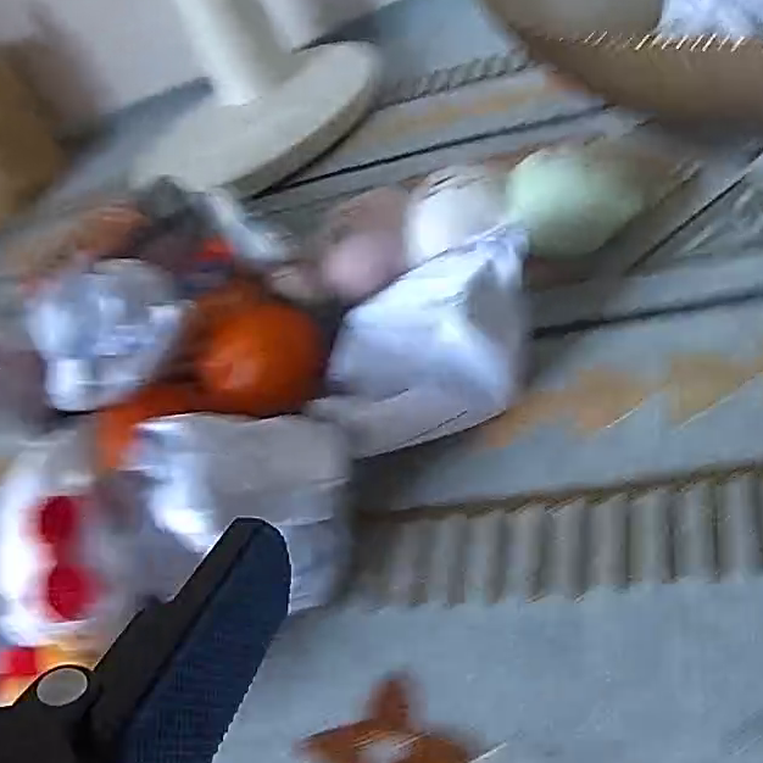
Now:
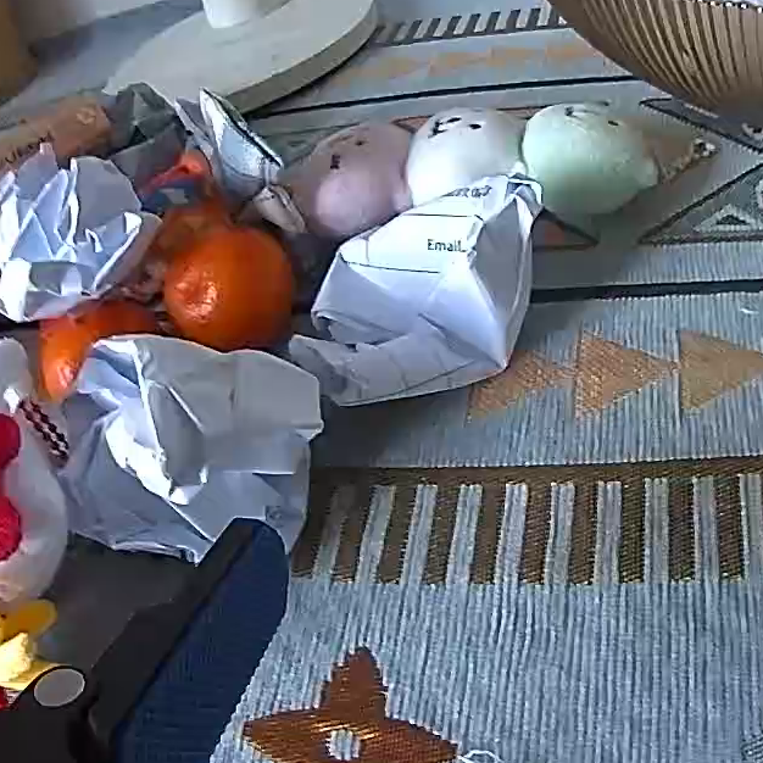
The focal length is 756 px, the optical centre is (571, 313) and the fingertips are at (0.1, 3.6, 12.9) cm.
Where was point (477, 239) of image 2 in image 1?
[469, 292]
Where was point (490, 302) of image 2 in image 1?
[488, 348]
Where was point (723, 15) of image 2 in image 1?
[684, 45]
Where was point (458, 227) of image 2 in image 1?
[451, 284]
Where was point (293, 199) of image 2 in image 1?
[302, 273]
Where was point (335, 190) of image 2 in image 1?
[340, 261]
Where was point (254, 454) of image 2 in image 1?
[284, 508]
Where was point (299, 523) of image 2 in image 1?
[334, 564]
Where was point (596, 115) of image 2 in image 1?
[577, 156]
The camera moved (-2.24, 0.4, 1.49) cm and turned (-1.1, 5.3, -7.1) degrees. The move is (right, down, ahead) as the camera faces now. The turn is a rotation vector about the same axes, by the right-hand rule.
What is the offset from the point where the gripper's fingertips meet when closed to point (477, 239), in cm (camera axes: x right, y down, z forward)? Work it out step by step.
Same point in image 1: (469, 292)
Lens distortion: small
Corrected for the turn = (469, 292) rotated by (1.1, -5.3, 7.1) degrees = (401, 260)
Shift in x = 401 − 477 = -76 px
Pixels from centre = 401 − 571 = -170 px
Depth = (focal length × move right − pixels from centre × move ahead) ÷ shift = (756 × (-2.24) − (-170) × 1.49) ÷ (-76) = (-1693.44 − (-253.3)) ÷ (-76) = -1440.14 ÷ (-76) = 18.9 cm
Right of the camera = (x − centre x) × depth ÷ focal length = (477 − 571) × 18.9 ÷ 756 = -2.4 cm
Down from the camera = (y − centre y) × depth ÷ focal length = (239 − 313) × 18.9 ÷ 756 = -1.8 cm
From the fingertips = (right, down, depth) − fingertips = (-2.4, -1.8, 18.9) − (0.1, 3.6, 12.9) = (-2.5, -5.4, 6.0) cm
Would the fingertips close on that exact spot? no
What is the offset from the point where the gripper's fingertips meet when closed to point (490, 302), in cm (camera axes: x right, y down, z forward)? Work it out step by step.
Same point in image 1: (488, 348)
Lens distortion: small
Corrected for the turn = (488, 348) rotated by (1.1, -5.3, 7.1) degrees = (414, 319)
Shift in x = 414 − 490 = -76 px
Pixels from centre = 414 − 571 = -157 px
Depth = (focal length × move right − pixels from centre × move ahead) ÷ shift = (756 × (-2.24) − (-157) × 1.49) ÷ (-76) = (-1693.44 − (-233.93)) ÷ (-76) = -1459.51 ÷ (-76) = 19.2 cm
Right of the camera = (x − centre x) × depth ÷ focal length = (490 − 571) × 19.2 ÷ 756 = -2.1 cm
Down from the camera = (y − centre y) × depth ÷ focal length = (302 − 313) × 19.2 ÷ 756 = -0.3 cm
From the fingertips = (right, down, depth) − fingertips = (-2.1, -0.3, 19.2) − (0.1, 3.6, 12.9) = (-2.2, -3.9, 6.3) cm
Would the fingertips close on that exact spot? no
